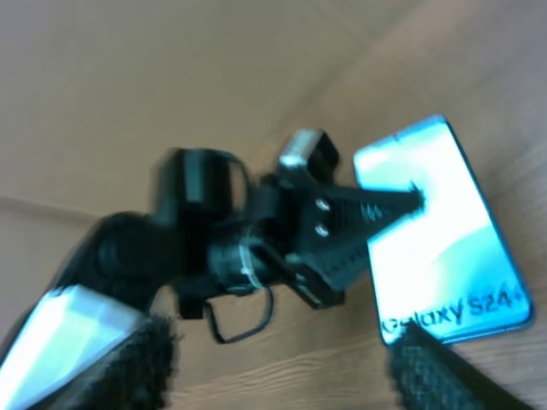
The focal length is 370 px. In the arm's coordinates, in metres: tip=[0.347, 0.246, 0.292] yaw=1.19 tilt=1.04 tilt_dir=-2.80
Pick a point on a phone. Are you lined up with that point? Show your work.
Phone: pixel (450, 288)
Going straight down, the gripper lands at: (492, 325)
Error right in the image ~ -0.019 m
Error up in the image ~ 0.018 m
Image right, in the arm's axes = (cos(yaw), sin(yaw)) = (cos(1.19), sin(1.19)) = (0.372, 0.928)
Image up, in the arm's axes = (-sin(yaw), cos(yaw)) = (-0.928, 0.372)
Move = error right * image right + error up * image up = -0.019 * (0.372, 0.928) + 0.018 * (-0.928, 0.372) = (-0.024, -0.011) m
Target = tip + move = (0.347, 0.246) + (-0.024, -0.011) = (0.323, 0.235) m
Distance to move = sqrt((-0.024)**2 + (-0.011)**2) = 0.026 m
Lined up (within 0.02 m)? 0.026 >= 0.02, so no
